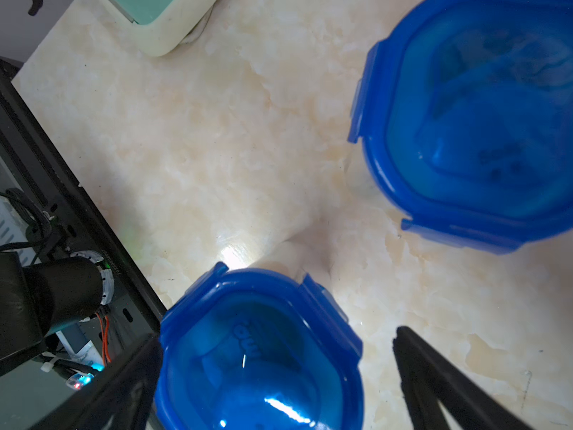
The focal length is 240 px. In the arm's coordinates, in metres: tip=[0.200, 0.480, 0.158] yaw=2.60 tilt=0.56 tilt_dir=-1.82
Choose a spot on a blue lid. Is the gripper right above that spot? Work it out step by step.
Blue lid: at (258, 357)
Where the gripper would land: (278, 344)
Gap right in the image ≈ -0.007 m
Gap up in the image ≈ -0.003 m
Image right, in the arm's axes = (cos(yaw), sin(yaw)) = (cos(2.60), sin(2.60)) = (-0.857, 0.516)
Image up, in the arm's axes = (-sin(yaw), cos(yaw)) = (-0.516, -0.857)
Move = gap right × image right + gap up × image up = -0.007 × (-0.857, 0.516) + (-0.003) × (-0.516, -0.857) = (0.008, -0.001) m
New position = tip + move = (0.200, 0.480) + (0.008, -0.001) = (0.208, 0.479) m
Length of the move = √(0.008² + (-0.001)²) = 0.008 m
Lined up (within 0.02 m)? 0.008 < 0.02, so yes
